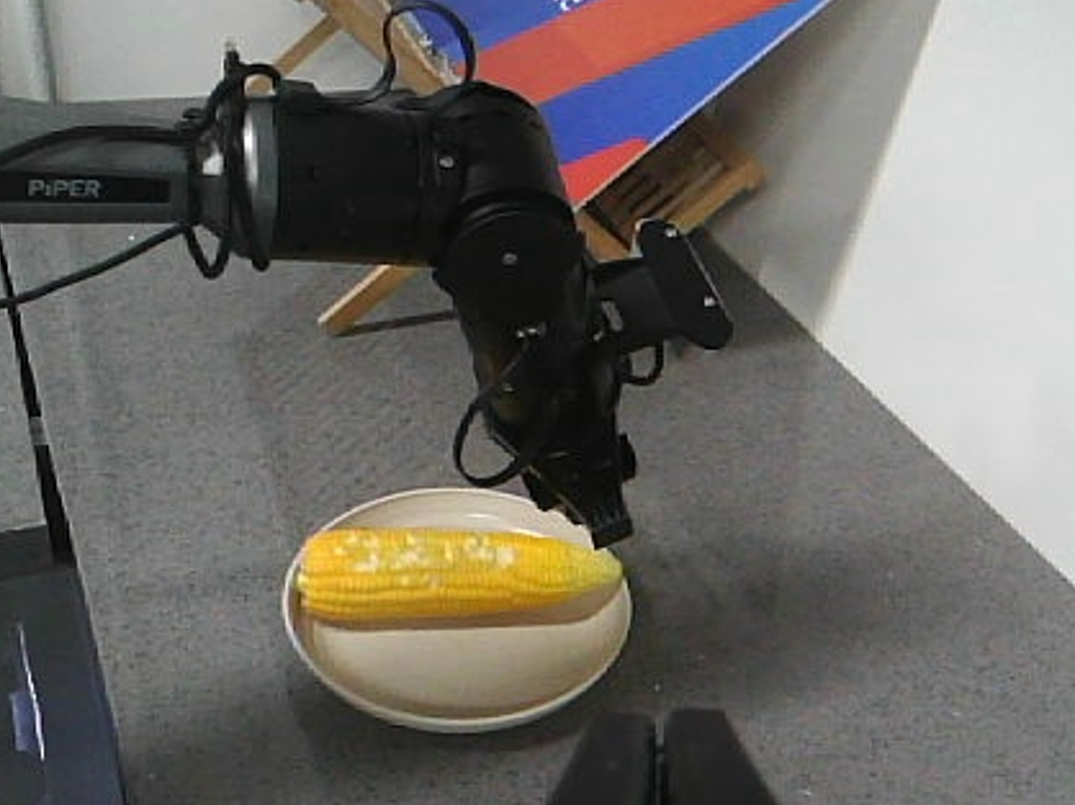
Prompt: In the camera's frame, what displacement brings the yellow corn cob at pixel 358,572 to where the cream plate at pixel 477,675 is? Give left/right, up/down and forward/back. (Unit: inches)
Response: right by 2.5 / down by 2.2 / forward by 0.1

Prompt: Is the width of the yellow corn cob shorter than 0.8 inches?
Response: No

